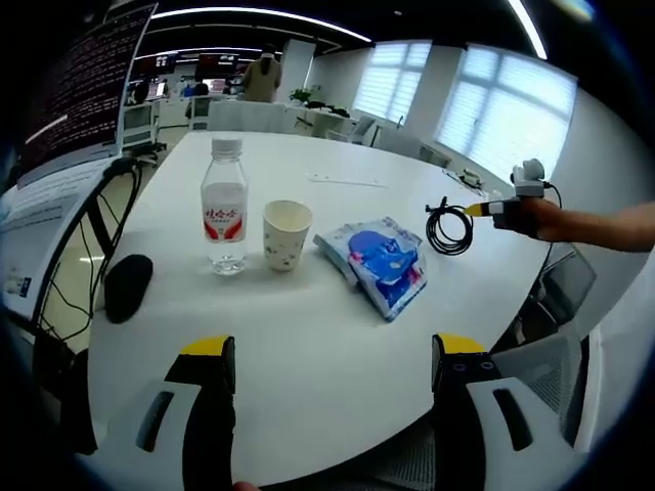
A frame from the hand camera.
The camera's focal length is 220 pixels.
Give me the direct distance from the surface at (206, 138) to the large round white table @ (338, 338). (in centimeters) Return JSON.

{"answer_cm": 92.0}

Which is closer: the surface at (473, 298), the surface at (406, 127)? Return JSON.

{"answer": "surface at (473, 298)"}

Is the large round white table @ (338, 338) nearer the camera than the surface at (427, 307), or is it the reverse? Return JSON.

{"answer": "large round white table @ (338, 338)"}

The surface at (429, 91) vs the surface at (438, 262): is the first one nearer the camera? Return JSON.

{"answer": false}

Give me the range from the camera to the surface at (381, 88). (in centimeters) Return JSON.

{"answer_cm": 335.5}

Please report the distance between the lens and the surface at (206, 138). (in centimeters) Return JSON.

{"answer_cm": 72.2}

